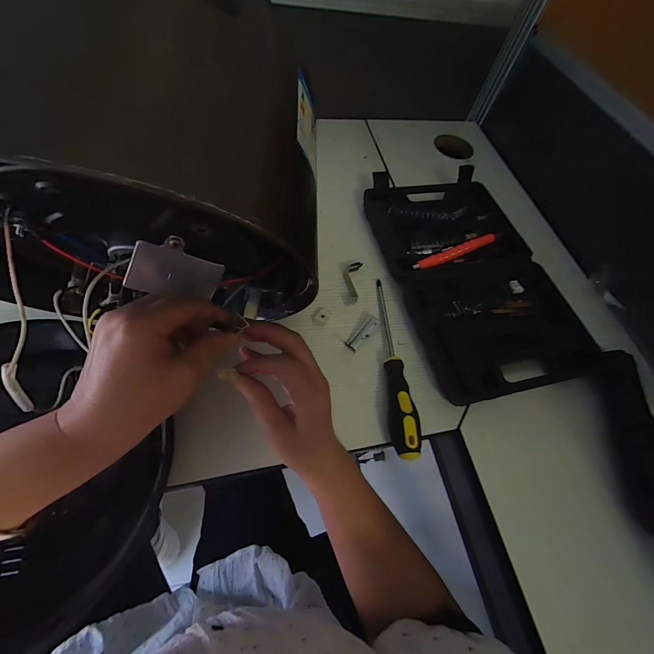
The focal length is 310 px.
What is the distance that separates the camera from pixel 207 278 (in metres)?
0.241

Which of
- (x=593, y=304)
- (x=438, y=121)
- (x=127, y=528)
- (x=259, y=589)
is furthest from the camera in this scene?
(x=438, y=121)

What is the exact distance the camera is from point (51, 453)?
16.7 cm

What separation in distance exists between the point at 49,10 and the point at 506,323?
0.465m

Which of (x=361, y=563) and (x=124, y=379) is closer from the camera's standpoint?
(x=124, y=379)

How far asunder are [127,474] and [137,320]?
0.175 metres

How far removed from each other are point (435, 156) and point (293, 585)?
717mm

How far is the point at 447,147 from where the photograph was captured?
0.607 m

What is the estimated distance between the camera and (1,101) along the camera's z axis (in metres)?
0.151

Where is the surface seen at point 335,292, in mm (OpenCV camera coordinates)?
(12, -45, 408)

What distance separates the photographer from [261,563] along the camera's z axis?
1.365 ft

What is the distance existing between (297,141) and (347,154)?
0.386 metres

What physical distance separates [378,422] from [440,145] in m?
0.566

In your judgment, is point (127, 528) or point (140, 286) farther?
point (127, 528)

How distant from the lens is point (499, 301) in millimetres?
414

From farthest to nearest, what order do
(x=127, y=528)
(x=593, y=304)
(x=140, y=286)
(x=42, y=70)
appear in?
1. (x=593, y=304)
2. (x=127, y=528)
3. (x=140, y=286)
4. (x=42, y=70)

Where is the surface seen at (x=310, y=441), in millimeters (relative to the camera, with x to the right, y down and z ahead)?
(-13, 88, 238)

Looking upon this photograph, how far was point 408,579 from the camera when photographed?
29.3 centimetres

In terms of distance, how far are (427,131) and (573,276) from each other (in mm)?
408

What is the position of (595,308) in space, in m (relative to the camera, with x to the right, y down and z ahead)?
(0.387, -0.027, 0.444)

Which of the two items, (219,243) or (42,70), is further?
(219,243)

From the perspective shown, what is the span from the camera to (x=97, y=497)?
260 mm

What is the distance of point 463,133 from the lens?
668mm
